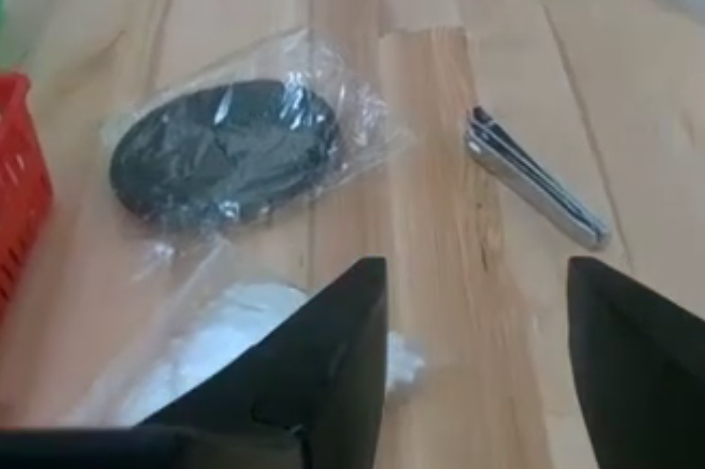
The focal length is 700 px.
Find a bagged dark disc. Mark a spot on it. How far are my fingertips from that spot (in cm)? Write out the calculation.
Where the fingertips would meet: pixel (488, 287), depth ≈ 11.0 cm
Bagged dark disc: pixel (231, 149), depth ≈ 29.8 cm
Ahead = object depth - fingertip depth = 29.8 - 11.0 = 18.8 cm
Right of the fingertips ≈ -9.2 cm
Down from the fingertips ≈ -2.6 cm
Straight-line distance = √(ahead² + right² + down²) = √(18.8² + (-9.2)² + (-2.6)²) = 21.1 cm
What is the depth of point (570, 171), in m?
0.29
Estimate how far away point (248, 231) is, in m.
0.28
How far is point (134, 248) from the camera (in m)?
0.28
